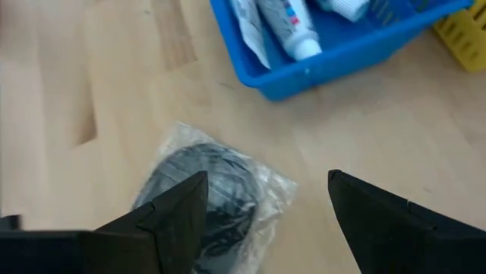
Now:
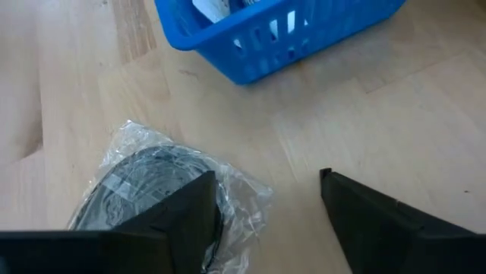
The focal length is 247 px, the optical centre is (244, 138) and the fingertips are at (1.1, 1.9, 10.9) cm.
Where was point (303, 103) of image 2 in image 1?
[317, 118]
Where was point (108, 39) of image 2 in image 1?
[153, 47]
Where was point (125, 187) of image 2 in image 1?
[179, 174]
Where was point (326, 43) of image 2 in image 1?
[337, 75]
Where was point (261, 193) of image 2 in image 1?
[284, 184]
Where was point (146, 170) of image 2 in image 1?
[195, 161]
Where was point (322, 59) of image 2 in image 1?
[333, 86]
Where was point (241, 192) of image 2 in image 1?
[271, 183]
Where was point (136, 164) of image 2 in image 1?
[186, 156]
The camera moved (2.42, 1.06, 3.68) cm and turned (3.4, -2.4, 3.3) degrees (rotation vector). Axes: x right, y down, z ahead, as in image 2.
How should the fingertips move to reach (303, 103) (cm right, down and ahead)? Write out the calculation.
In image 1: (317, 118)
Lens distortion: small
Without the rotation = (317, 118) rotated by (-3.4, 2.4, -3.3) degrees = (327, 128)
Parallax in y = 128 − 103 = 25 px
Pixels from centre = 128 − 138 = -10 px
Depth = (focal length × move down − pixels from centre × move ahead) ÷ parallax = (247 × 1.06 − (-10) × 3.68) ÷ 25 = (261.82 − (-36.8)) ÷ 25 = 298.62 ÷ 25 = 11.9 cm
Right of the camera = (x − centre x) × depth ÷ focal length = (303 − 244) × 11.9 ÷ 247 = 2.8 cm
Down from the camera = (y − centre y) × depth ÷ focal length = (103 − 138) × 11.9 ÷ 247 = -1.7 cm
From the fingertips = (right, down, depth) − fingertips = (2.8, -1.7, 11.9) − (1.1, 1.9, 10.9) = (1.7, -3.6, 1.0) cm
Between the fingers? no
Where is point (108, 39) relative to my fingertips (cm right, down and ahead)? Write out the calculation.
In image 1: (153, 47)
Lens distortion: small
Without the rotation = (153, 47) rotated by (-3.4, 2.4, -3.3) degrees = (162, 69)
Parallax in x = 162 − 108 = 54 px
Pixels from centre = 162 − 244 = -82 px
Depth = (focal length × move right − pixels from centre × move ahead) ÷ parallax = (247 × 2.42 − (-82) × 3.68) ÷ 54 = (597.74 − (-301.76)) ÷ 54 = 899.5 ÷ 54 = 16.7 cm
Right of the camera = (x − centre x) × depth ÷ focal length = (108 − 244) × 16.7 ÷ 247 = -9.2 cm
Down from the camera = (y − centre y) × depth ÷ focal length = (39 − 138) × 16.7 ÷ 247 = -6.7 cm
From the fingertips = (right, down, depth) − fingertips = (-9.2, -6.7, 16.7) − (1.1, 1.9, 10.9) = (-10.3, -8.6, 5.8) cm
Between the fingers? no
